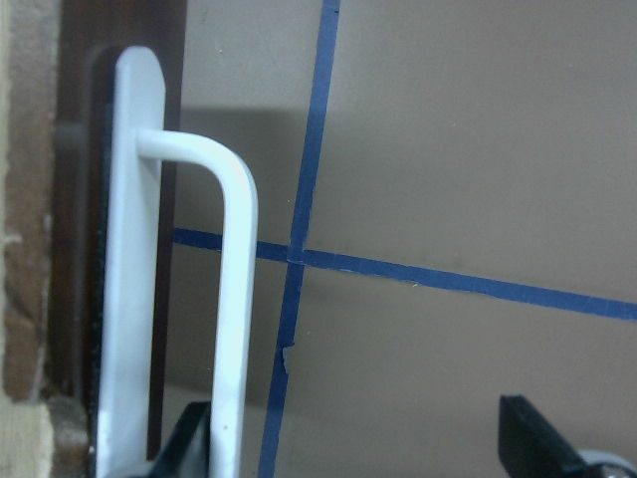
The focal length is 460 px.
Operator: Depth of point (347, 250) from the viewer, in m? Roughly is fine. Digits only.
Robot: 0.27
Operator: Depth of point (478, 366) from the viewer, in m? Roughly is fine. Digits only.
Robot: 0.26
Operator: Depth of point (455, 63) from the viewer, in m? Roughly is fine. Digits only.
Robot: 0.26
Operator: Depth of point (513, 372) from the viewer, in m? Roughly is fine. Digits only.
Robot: 0.26
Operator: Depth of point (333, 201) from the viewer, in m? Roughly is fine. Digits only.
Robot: 0.27
